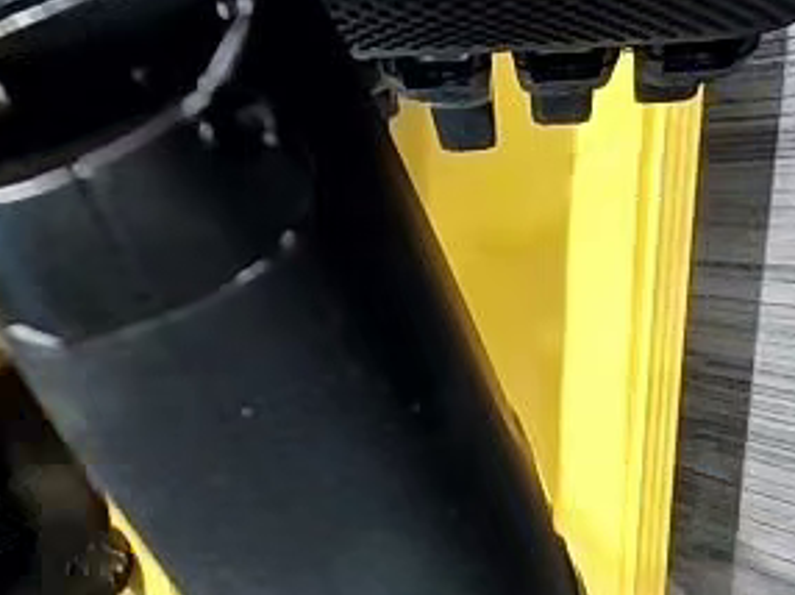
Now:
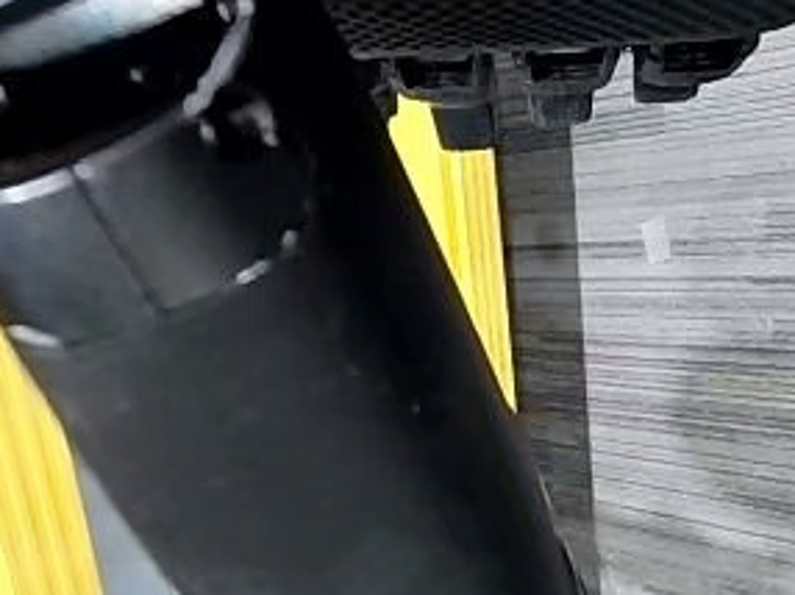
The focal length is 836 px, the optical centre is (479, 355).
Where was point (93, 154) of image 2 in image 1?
on the gripper
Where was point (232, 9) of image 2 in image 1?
on the gripper
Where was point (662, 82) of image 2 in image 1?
on the gripper
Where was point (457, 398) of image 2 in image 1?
on the gripper
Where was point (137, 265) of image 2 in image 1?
on the gripper
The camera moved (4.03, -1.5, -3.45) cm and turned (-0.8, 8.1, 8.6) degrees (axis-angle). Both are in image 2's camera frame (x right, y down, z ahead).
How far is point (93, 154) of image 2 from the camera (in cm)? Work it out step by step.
Match in image 1: it moves with the camera, so can't triangulate
Depth ≈ 5.6 cm
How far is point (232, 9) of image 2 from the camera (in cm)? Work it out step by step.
Match in image 1: it moves with the camera, so can't triangulate
Depth ≈ 5.6 cm
